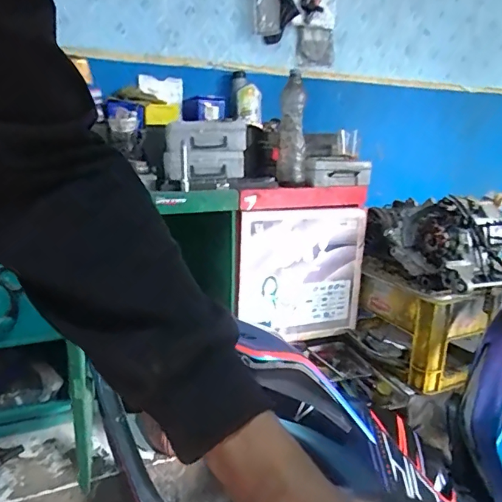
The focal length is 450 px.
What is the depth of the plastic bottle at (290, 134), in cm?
119.4
